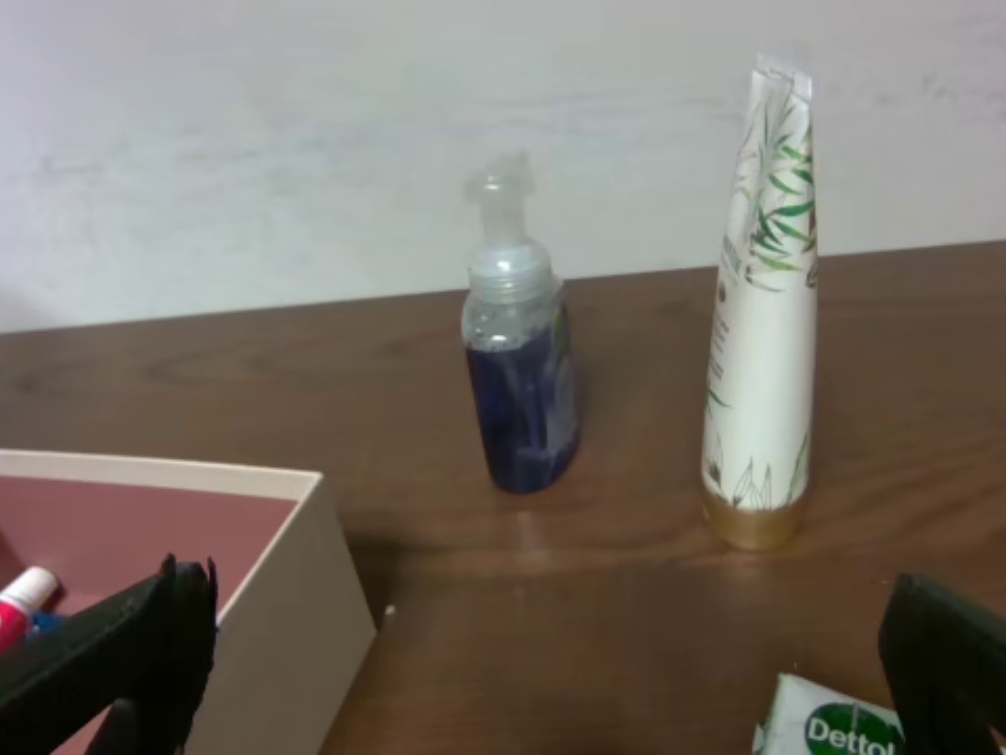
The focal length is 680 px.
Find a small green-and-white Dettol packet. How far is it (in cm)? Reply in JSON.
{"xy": [824, 722], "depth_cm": 21.6}
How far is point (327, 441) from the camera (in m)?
0.43
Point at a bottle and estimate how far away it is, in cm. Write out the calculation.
Position in the image: (516, 324)
Endpoints: (464, 333), (565, 315)
Size in the image = sqrt((565 - 464)^2 + (333 - 315)^2) = 103 px
Physical size: about 5.3 cm
Depth = focal length * physical size / size in the image = 680 * 5.3 / 103 = 35.0 cm
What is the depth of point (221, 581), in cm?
30.0
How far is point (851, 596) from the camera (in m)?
0.29
